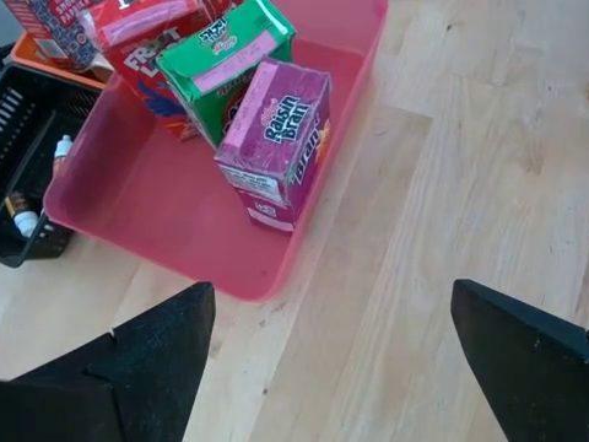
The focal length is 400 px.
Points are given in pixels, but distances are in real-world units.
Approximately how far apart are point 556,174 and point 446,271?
0.119 m

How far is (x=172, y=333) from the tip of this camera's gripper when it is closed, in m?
0.046

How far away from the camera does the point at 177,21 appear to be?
247mm

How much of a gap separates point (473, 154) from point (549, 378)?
285mm

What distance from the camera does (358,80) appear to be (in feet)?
0.941

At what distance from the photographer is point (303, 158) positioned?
8.98 inches

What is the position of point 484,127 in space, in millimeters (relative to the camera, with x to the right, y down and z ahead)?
(158, -78, 330)

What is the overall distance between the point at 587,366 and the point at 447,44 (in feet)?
1.171

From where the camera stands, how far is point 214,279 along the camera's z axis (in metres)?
0.323

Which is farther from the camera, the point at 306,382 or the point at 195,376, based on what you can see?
the point at 306,382

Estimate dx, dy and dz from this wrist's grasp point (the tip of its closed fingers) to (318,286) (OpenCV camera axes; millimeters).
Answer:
(9, 31, 201)

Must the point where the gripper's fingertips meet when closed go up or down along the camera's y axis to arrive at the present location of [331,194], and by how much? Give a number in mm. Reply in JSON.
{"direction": "up", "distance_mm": 42}

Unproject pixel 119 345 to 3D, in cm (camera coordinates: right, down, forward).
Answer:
(-3.0, 2.2, 6.9)

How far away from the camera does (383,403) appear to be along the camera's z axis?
0.281 meters

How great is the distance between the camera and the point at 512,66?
0.342 m

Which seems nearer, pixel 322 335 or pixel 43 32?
pixel 322 335

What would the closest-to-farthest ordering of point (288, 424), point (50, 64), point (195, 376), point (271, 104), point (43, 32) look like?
point (195, 376) → point (271, 104) → point (288, 424) → point (43, 32) → point (50, 64)

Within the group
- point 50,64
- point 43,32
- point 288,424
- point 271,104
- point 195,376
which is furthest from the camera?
point 50,64

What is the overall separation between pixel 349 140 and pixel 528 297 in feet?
0.606

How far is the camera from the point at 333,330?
0.300 meters

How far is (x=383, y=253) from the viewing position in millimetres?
312

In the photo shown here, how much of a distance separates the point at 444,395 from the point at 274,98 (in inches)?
9.12

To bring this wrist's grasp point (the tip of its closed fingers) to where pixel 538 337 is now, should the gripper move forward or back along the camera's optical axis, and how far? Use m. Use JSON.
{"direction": "back", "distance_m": 0.036}

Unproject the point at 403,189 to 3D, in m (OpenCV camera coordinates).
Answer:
(0.088, -0.025, 0.324)

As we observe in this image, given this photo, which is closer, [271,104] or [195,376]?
[195,376]

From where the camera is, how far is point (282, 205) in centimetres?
24.9

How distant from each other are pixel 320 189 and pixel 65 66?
258 mm
